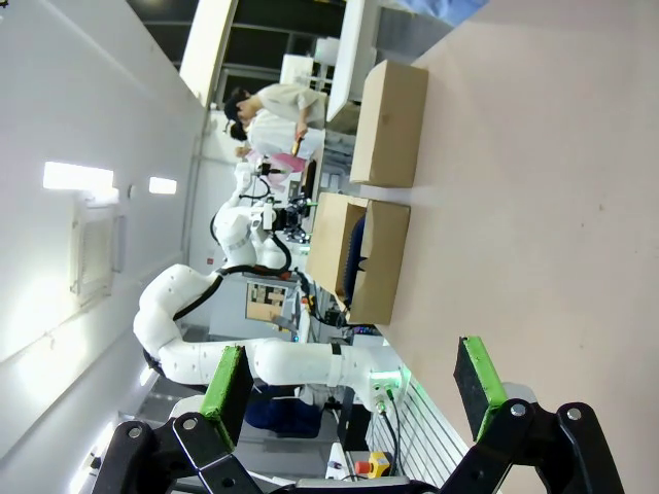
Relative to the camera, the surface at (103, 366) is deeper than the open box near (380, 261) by 2.34 metres.
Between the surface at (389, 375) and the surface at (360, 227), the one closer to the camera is the surface at (360, 227).
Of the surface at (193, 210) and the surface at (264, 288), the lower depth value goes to the surface at (264, 288).
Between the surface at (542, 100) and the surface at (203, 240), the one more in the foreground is the surface at (542, 100).
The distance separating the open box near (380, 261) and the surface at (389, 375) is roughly 0.39 metres.
